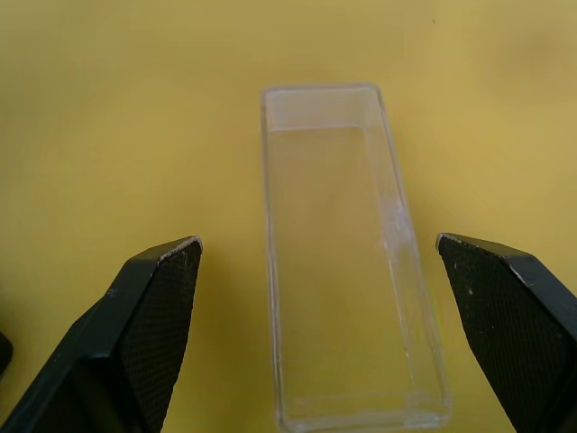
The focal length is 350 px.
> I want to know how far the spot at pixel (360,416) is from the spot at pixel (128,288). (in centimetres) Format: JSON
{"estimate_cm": 5.6}
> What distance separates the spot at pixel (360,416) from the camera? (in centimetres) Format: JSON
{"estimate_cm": 7.7}
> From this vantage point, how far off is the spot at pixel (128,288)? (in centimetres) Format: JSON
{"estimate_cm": 6.6}
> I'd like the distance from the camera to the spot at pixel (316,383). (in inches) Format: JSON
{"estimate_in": 3.1}
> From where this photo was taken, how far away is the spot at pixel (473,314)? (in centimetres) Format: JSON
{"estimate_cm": 8.4}
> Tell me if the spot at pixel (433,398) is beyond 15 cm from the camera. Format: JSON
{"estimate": false}
